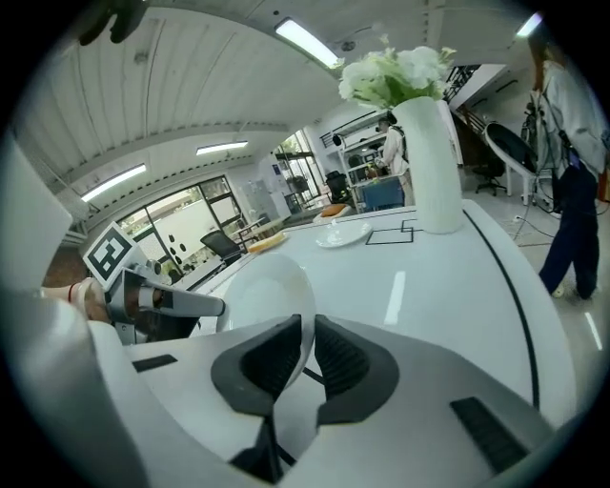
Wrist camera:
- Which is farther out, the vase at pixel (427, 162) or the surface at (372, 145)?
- The surface at (372, 145)
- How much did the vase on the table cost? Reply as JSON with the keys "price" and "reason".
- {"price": null, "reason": "The photo doesn't show what the vase cost, so I can't tell."}
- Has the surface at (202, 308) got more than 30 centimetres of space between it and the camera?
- No
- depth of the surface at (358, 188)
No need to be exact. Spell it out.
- Two hundred sixty-three centimetres
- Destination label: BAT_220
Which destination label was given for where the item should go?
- BAT_220
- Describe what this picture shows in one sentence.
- A fisheye view over a gripper's dark jaws shows a white table with plates and a white vase of pale flowers, in a bright room with people and chairs in the background.
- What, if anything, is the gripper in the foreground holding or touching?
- The gripper's dark jaws appear to be gripping the edge of a white plate.
